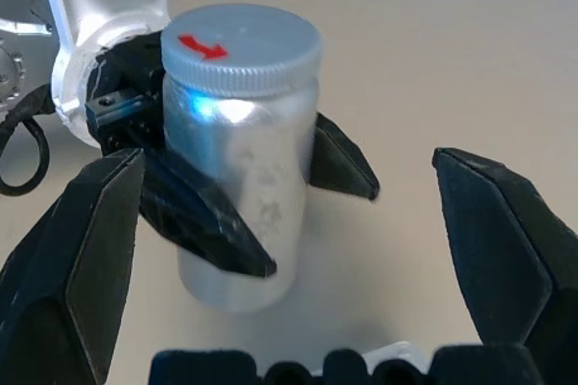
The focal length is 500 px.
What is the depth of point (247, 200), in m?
0.179
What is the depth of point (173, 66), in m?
0.160
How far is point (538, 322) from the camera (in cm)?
7.9
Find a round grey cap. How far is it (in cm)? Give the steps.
Position in the image: (241, 49)
Edge pixels: (162, 50), (321, 50)
Size in the image = 321 - 162 = 159 px
Physical size ~ 5.2 cm
Distance from the camera = focal length * physical size / size in the image = 500 * 5.2 / 159 = 16.4 cm
